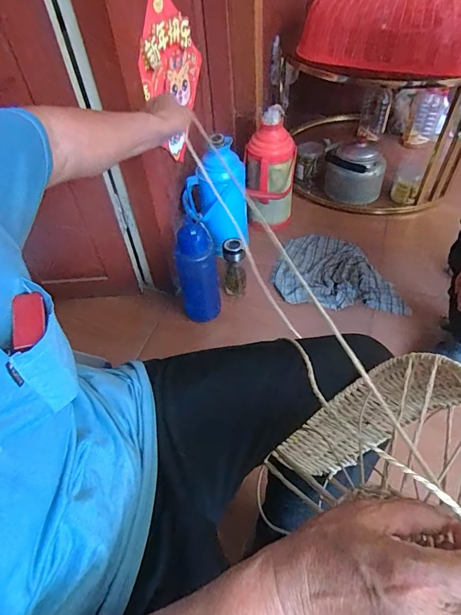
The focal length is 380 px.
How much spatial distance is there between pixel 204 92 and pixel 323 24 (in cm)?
43.0

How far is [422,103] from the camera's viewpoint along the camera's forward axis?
1.554 meters

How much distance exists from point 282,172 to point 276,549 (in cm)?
109.8

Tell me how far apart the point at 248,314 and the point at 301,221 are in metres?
0.491

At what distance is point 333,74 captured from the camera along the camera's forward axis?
1.094 m

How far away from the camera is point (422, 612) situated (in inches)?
8.63

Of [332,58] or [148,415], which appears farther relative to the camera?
[332,58]

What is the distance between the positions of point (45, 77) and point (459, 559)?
90.0 centimetres

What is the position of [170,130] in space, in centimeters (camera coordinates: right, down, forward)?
(-10.4, -30.5, 65.9)

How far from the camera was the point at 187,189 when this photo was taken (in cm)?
114.3

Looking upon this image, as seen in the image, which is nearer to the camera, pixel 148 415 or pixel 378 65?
pixel 148 415

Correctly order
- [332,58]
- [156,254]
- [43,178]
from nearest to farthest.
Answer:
[43,178] → [156,254] → [332,58]

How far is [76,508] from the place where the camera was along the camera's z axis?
12.96 inches

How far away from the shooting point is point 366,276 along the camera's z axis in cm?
117.5

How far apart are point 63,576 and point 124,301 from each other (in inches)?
35.56

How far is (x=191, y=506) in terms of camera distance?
16.02 inches

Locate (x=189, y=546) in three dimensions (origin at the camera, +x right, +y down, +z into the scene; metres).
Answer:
(-0.042, 0.241, 0.386)

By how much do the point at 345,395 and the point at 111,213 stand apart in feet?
2.592

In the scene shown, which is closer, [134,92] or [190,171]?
[134,92]

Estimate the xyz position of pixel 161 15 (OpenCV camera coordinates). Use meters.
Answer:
(-0.165, -0.699, 0.916)

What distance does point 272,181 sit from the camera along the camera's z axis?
3.943 ft

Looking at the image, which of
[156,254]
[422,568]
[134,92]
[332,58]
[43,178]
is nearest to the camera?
[422,568]

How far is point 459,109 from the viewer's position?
1210mm
